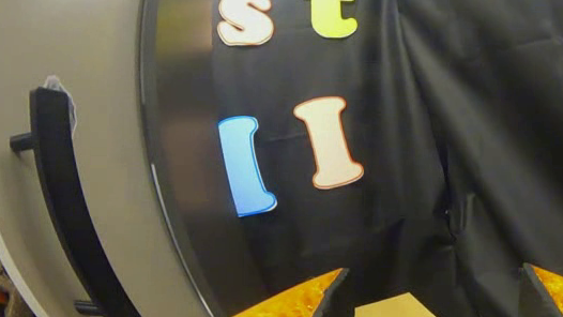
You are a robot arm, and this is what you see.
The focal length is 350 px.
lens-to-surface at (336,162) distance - 103 cm
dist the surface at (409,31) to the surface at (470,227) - 76 cm
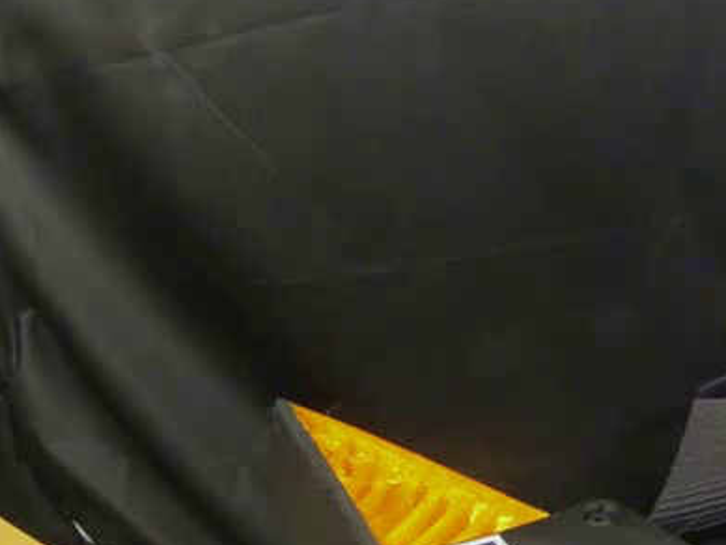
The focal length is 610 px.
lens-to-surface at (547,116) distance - 63 cm
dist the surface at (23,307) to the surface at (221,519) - 54 cm
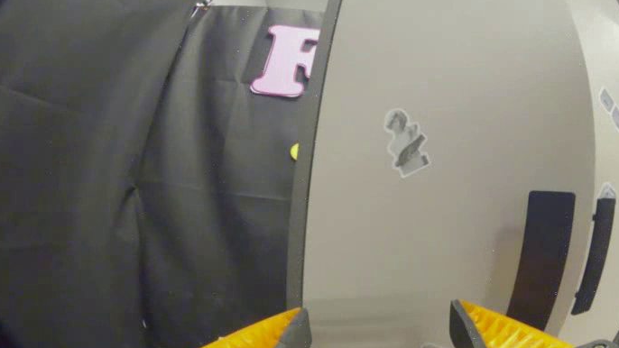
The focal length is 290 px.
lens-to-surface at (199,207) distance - 90 cm
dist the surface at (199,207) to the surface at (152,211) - 18 cm
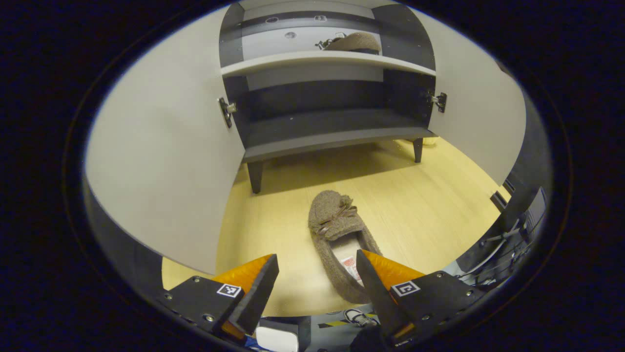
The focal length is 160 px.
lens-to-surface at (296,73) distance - 32 cm
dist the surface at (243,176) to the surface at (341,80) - 41 cm
